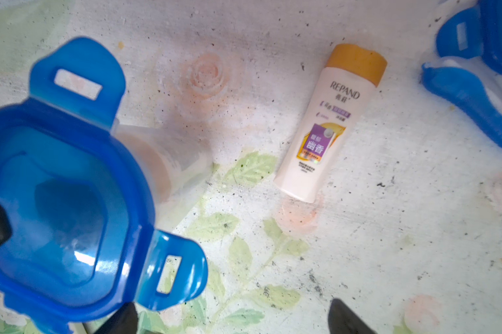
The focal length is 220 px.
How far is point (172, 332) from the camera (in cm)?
27.5
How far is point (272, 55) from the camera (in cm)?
19.6
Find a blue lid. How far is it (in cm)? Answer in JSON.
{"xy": [40, 159], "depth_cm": 8.3}
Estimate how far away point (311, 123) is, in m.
0.181
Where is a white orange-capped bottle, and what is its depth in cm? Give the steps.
Pixel: (352, 73)
Edge pixels: (307, 109), (348, 132)
Apparent size = √((348 - 307)² + (132 - 109)²) = 47 px
Physical size ≈ 3.7 cm
Depth = focal length × physical size / apparent size = 220 × 3.7 / 47 = 17.3 cm
